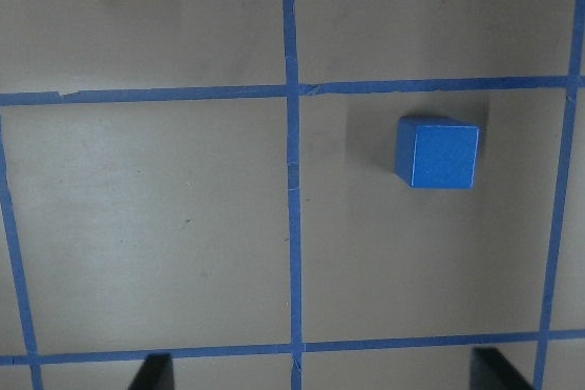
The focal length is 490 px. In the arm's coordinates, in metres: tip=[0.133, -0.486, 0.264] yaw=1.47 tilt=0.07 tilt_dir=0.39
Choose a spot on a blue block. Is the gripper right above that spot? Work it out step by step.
Blue block: at (435, 158)
Where the gripper would land: (285, 197)
Gap right in the image ≈ 0.113 m
Gap up in the image ≈ 0.038 m
Image right, in the arm's axes = (cos(yaw), sin(yaw)) = (cos(1.47), sin(1.47)) = (0.101, 0.995)
Image up, in the arm's axes = (-sin(yaw), cos(yaw)) = (-0.995, 0.101)
Move = gap right * image right + gap up * image up = 0.113 * (0.101, 0.995) + 0.038 * (-0.995, 0.101) = (-0.026, 0.116) m
New position = tip + move = (0.133, -0.486) + (-0.026, 0.116) = (0.107, -0.370) m
Distance to move = sqrt((-0.026)^2 + 0.116^2) = 0.119 m
Lined up (within 0.02 m)? 0.119 >= 0.02, so no
